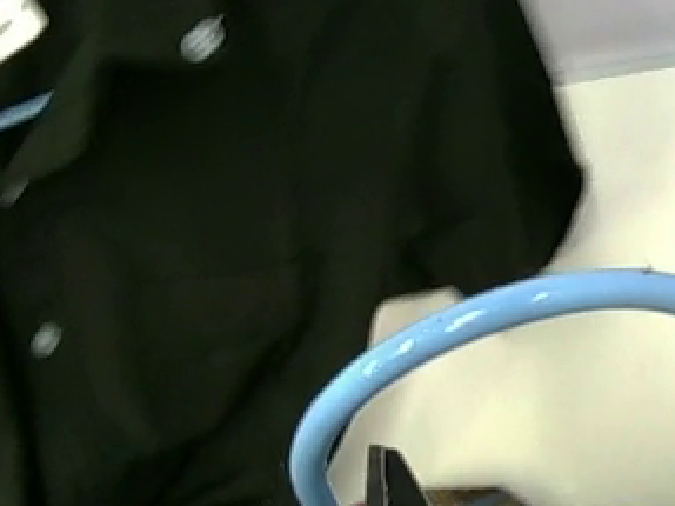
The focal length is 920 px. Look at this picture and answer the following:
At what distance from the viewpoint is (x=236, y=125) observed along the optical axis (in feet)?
1.452

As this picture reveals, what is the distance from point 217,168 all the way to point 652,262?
0.354m

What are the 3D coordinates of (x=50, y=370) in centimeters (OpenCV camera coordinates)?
(-14.2, 5.8, 45.4)

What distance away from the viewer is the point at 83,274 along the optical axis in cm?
44.2

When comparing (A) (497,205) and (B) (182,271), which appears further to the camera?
(A) (497,205)

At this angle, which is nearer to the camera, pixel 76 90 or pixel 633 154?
pixel 76 90

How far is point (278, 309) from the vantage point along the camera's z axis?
0.500 meters

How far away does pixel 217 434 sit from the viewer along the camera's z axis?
52.5 centimetres

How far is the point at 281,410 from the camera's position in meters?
0.541

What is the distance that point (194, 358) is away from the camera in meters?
0.489

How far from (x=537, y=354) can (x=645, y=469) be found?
0.111 meters

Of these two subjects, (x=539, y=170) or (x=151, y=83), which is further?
(x=539, y=170)

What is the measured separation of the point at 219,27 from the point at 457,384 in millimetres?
363

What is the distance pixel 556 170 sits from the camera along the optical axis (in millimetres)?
575

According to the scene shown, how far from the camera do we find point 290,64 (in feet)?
1.428

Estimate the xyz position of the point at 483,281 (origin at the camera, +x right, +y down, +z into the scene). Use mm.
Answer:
(99, 20, 623)

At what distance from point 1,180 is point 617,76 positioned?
20.51 inches
